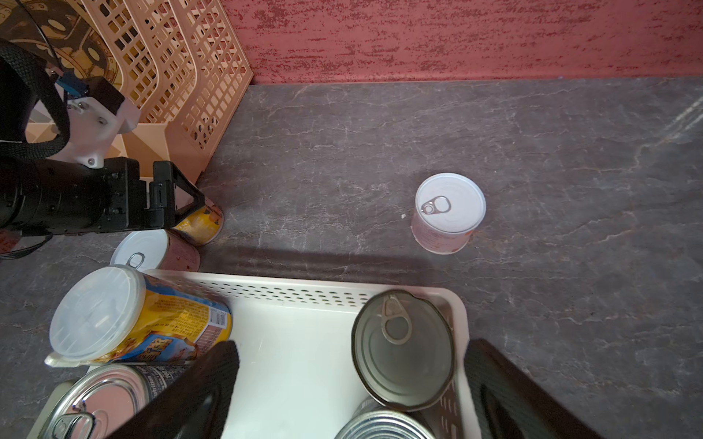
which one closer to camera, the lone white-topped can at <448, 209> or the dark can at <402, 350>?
dark can
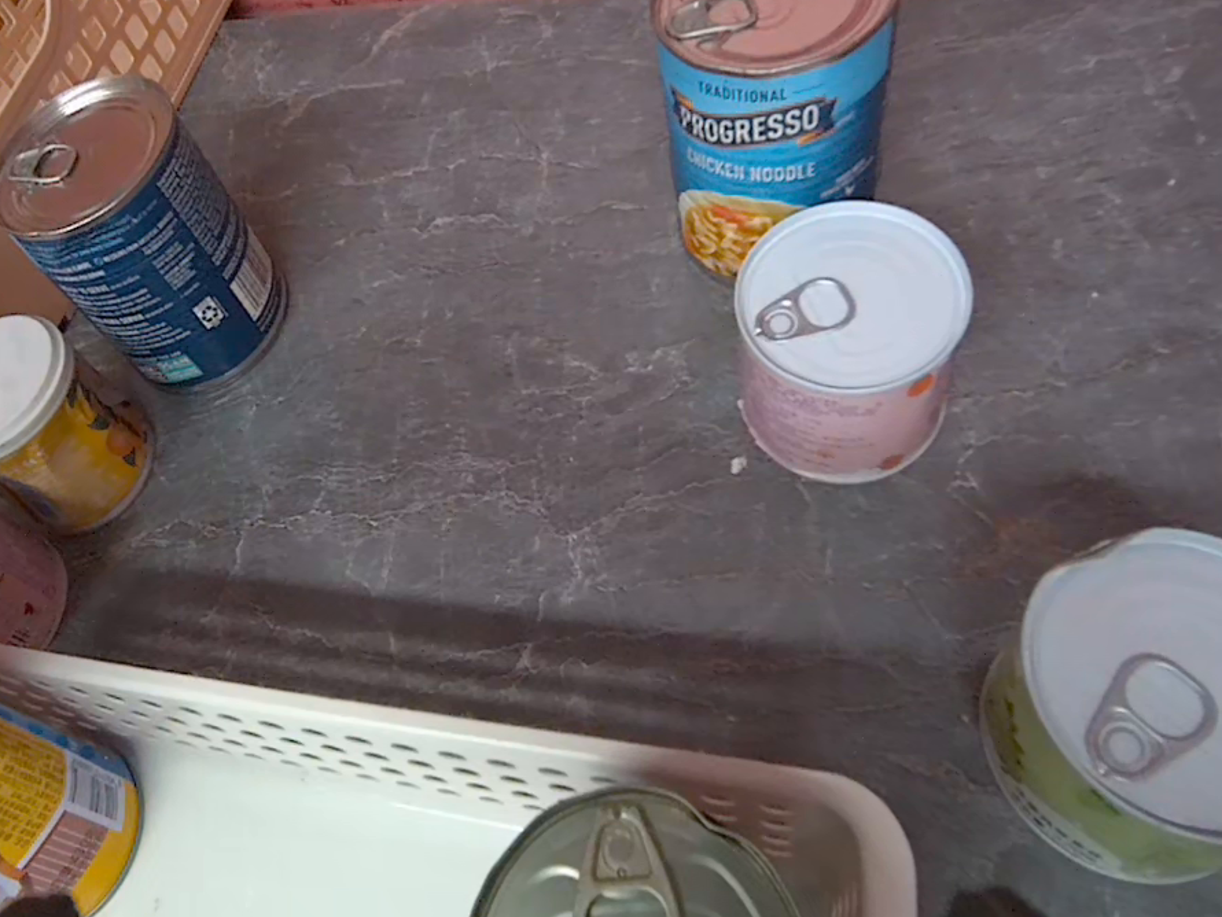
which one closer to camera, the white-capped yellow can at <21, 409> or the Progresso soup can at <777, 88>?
Progresso soup can
